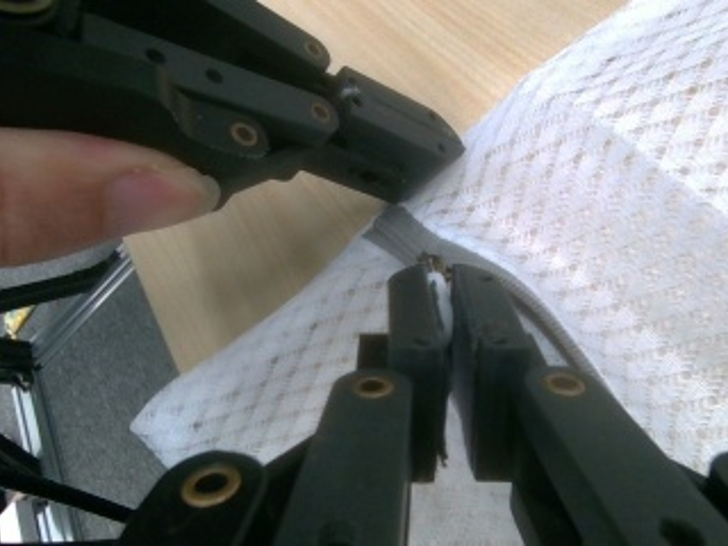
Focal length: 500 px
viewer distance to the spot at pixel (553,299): 120 mm
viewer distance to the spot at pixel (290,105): 100 mm
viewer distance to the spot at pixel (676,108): 118 mm
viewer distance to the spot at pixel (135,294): 1114 mm
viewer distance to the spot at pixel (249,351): 153 mm
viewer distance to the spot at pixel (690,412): 100 mm
